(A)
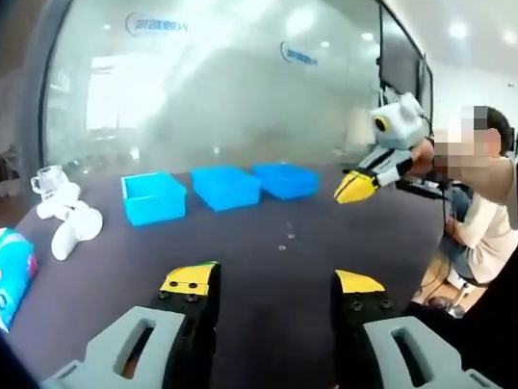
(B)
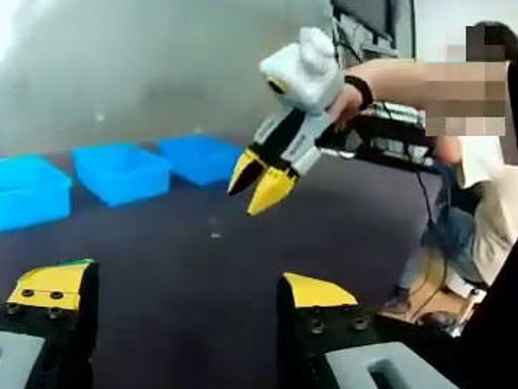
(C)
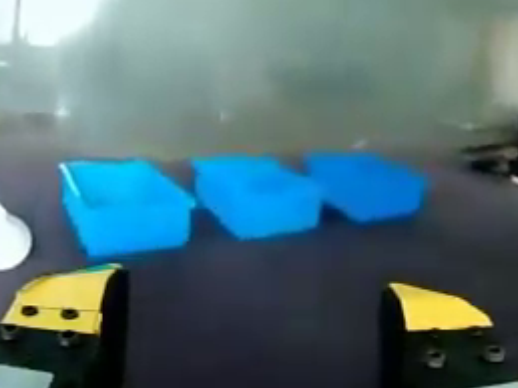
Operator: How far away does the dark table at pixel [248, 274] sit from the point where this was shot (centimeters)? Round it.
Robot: 40 centimeters.
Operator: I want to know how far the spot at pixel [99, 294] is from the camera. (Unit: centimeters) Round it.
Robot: 10 centimeters.
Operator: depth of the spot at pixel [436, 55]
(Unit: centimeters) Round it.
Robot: 103 centimeters.
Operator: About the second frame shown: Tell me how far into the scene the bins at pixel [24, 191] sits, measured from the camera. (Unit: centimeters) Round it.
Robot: 28 centimeters.
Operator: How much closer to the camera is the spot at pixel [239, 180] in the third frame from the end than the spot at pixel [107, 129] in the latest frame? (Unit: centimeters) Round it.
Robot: 22 centimeters.
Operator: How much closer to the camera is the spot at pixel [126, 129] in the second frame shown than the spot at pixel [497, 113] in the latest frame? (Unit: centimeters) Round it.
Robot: 49 centimeters.
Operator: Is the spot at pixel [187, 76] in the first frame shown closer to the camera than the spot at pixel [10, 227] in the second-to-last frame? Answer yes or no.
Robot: No.
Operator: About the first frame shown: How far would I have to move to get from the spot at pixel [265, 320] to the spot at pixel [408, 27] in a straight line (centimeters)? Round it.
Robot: 284 centimeters.
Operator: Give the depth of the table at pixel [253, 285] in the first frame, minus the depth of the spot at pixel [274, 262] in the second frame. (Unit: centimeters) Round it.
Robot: -12 centimeters.
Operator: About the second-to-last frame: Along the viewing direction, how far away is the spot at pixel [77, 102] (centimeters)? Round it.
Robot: 62 centimeters.
